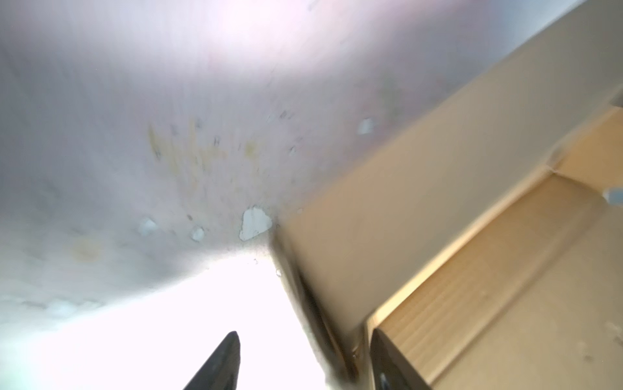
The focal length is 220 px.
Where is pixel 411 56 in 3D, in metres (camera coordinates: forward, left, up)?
(0.165, -0.082, 0.111)

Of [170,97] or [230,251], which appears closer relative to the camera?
[170,97]

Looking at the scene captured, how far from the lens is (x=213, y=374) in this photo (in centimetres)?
7.0

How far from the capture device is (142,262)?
0.369 ft

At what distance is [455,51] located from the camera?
186 millimetres

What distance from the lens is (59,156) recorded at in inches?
3.67

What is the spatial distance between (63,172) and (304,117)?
11.9cm

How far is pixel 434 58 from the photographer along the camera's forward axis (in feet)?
0.580

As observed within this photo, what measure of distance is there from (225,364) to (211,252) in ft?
0.211

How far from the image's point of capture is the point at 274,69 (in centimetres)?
12.5

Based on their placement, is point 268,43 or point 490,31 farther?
point 490,31

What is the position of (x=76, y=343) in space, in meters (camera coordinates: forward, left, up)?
(0.106, 0.110, -0.059)

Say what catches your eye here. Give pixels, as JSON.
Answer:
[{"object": "box", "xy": [472, 236]}]

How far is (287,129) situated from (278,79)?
26mm

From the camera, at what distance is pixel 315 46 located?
0.133 metres

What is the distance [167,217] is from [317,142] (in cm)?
9.7

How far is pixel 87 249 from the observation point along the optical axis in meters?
0.102
